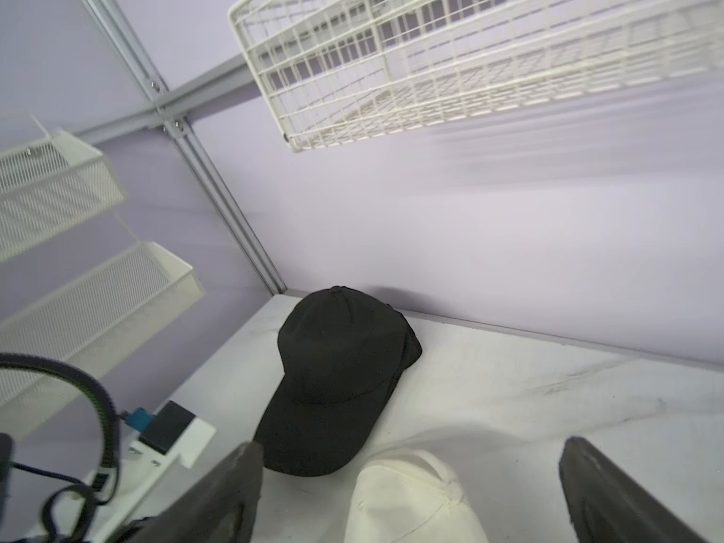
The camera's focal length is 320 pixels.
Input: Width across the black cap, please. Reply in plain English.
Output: 15.0 cm, roughly.
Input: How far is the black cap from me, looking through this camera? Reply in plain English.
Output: 38.4 cm, roughly.
